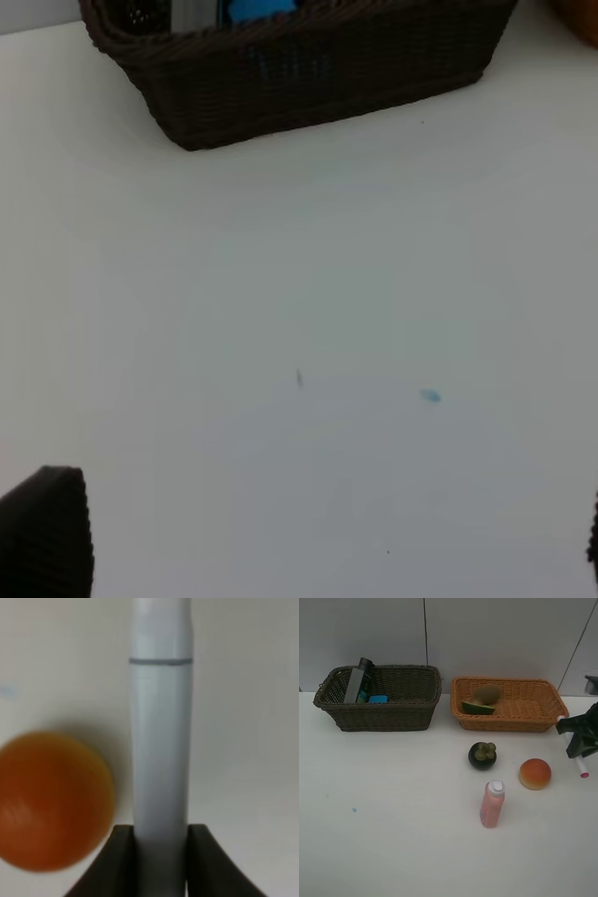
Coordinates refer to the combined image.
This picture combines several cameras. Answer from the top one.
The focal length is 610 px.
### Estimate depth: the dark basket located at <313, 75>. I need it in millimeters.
Around 370 millimeters

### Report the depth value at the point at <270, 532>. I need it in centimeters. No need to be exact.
Around 28 centimeters

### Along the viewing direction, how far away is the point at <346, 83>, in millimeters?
Around 381 millimeters

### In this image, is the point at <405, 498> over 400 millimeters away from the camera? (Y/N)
N

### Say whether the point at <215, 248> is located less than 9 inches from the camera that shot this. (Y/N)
N

